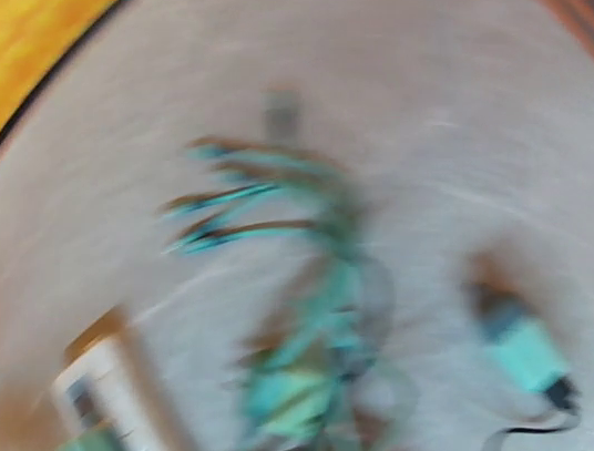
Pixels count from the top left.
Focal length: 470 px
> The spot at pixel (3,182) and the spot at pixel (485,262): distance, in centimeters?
Roughly 43 cm
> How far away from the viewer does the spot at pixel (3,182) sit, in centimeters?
Roughly 39 cm
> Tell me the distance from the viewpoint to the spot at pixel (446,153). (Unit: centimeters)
Roughly 25 cm
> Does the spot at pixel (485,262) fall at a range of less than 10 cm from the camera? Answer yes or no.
No
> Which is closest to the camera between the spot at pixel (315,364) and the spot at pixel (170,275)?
The spot at pixel (315,364)
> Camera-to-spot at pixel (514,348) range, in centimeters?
Roughly 19 cm
